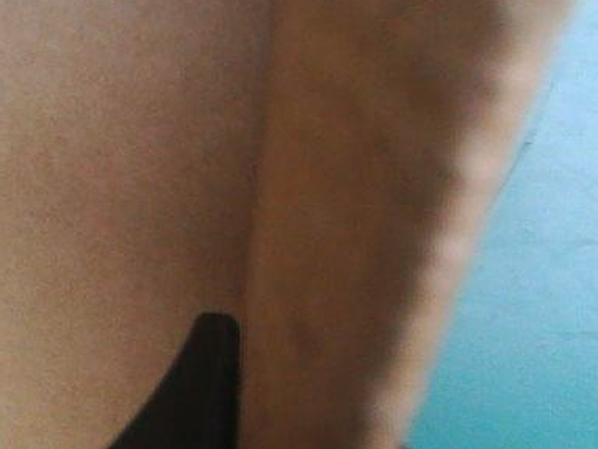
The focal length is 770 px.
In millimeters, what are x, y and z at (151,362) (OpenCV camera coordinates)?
(-34, 32, 179)

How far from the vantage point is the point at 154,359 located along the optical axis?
0.178 metres

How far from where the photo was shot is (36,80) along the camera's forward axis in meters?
0.160

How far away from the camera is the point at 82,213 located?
16.9 cm

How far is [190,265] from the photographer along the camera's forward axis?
17.3cm

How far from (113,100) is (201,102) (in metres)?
0.019

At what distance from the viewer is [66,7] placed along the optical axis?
156 millimetres

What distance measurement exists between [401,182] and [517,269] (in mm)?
37

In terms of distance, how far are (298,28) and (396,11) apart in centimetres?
2.0

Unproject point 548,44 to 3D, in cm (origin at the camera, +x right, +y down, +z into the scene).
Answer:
(5.0, -3.6, 15.8)

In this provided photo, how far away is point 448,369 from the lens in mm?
183

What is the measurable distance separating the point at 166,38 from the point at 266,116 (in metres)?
0.027

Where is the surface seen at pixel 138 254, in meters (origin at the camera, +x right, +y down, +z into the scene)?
(-0.036, 0.007, 0.172)

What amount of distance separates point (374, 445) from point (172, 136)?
96mm

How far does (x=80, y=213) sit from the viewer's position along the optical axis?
0.553 ft

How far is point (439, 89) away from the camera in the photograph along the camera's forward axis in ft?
0.510

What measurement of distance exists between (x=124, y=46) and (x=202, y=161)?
30 mm

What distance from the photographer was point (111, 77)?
0.160 meters
